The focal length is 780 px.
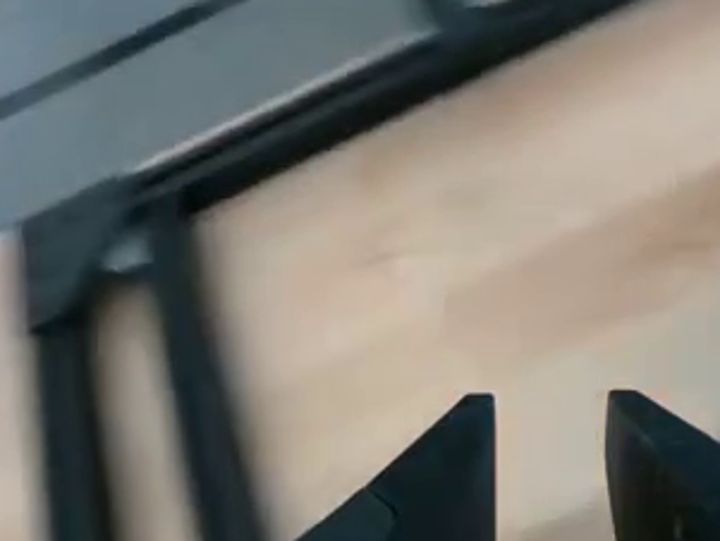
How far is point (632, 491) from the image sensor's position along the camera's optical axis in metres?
0.085

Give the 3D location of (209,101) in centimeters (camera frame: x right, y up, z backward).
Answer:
(-31.6, 36.4, -175.9)

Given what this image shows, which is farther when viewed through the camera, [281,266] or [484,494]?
[281,266]

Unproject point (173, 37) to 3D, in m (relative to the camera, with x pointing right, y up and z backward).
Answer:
(-0.426, 0.545, -1.918)

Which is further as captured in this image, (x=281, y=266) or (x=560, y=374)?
(x=281, y=266)

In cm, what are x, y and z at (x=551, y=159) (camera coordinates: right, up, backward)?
(7.9, 4.6, -31.3)

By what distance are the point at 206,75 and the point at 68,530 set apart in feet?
5.317

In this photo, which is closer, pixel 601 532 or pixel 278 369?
pixel 601 532

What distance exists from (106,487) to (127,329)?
0.214 feet

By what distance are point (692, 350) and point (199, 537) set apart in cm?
18.1

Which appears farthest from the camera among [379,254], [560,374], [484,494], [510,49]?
[510,49]

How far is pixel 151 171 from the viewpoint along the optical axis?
362mm

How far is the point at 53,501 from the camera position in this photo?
29.9cm

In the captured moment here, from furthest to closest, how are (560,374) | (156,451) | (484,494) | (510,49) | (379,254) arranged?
(510,49) > (379,254) > (156,451) > (560,374) > (484,494)

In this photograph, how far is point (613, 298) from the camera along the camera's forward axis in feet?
0.900

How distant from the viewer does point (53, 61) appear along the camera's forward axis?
2.044 meters

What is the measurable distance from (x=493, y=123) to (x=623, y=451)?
26.1 cm

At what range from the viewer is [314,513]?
27.7cm

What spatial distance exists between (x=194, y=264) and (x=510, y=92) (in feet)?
0.513

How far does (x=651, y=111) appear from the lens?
307 millimetres

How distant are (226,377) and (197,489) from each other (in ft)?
0.162

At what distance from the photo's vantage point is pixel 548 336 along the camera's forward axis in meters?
0.276

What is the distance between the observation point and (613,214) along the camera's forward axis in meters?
0.291
